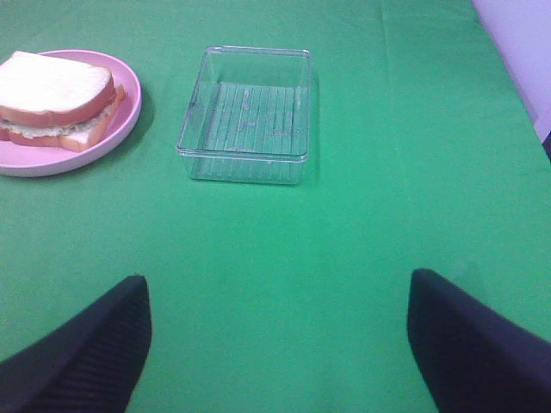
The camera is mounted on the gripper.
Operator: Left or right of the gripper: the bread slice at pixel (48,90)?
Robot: With the gripper as reference, the bread slice at pixel (48,90) sits to the left.
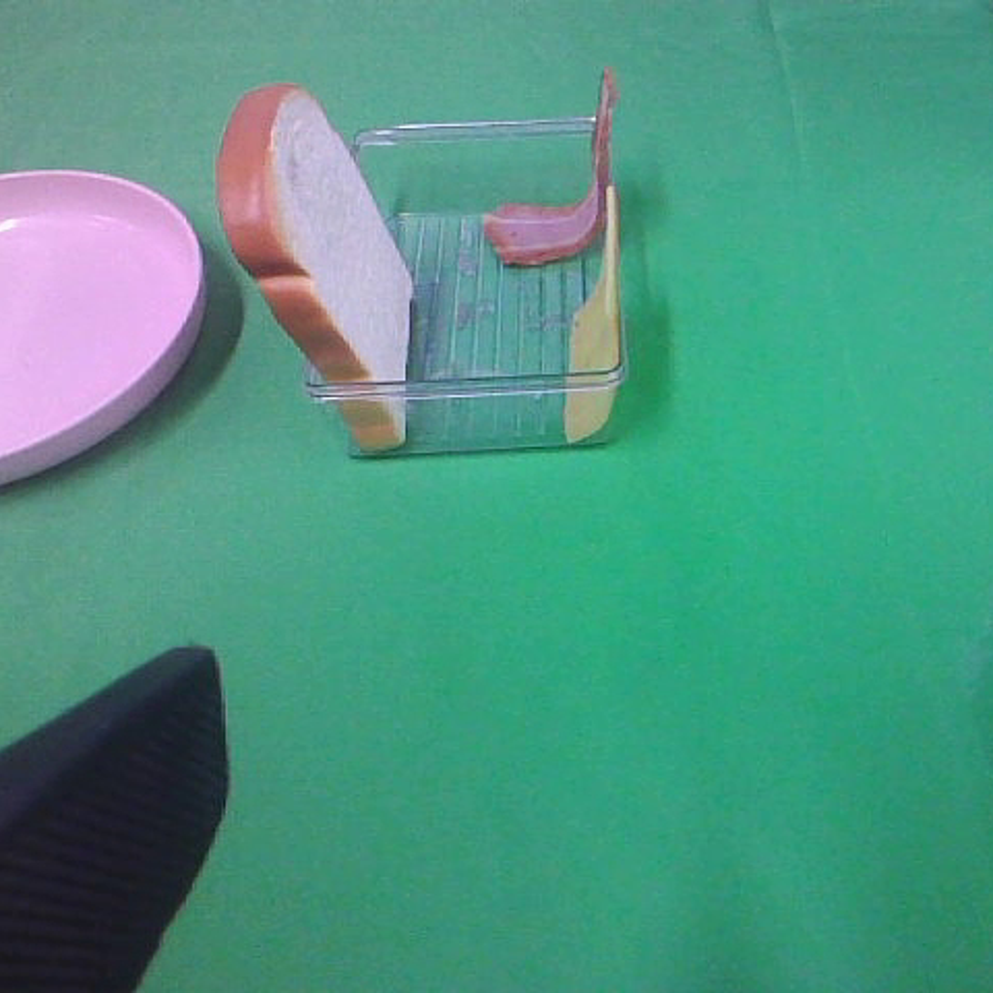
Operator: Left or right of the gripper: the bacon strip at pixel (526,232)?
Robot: With the gripper as reference, the bacon strip at pixel (526,232) sits to the left.
